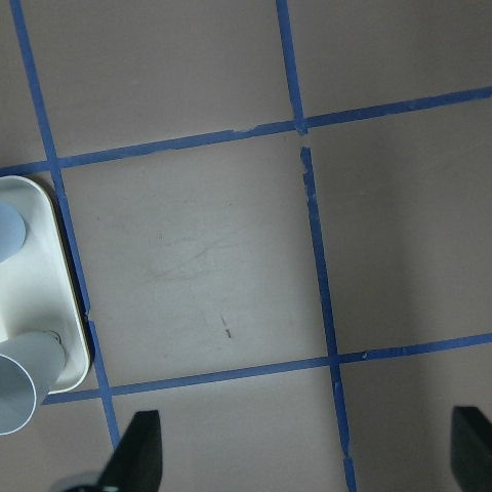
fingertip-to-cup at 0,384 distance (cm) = 40.6
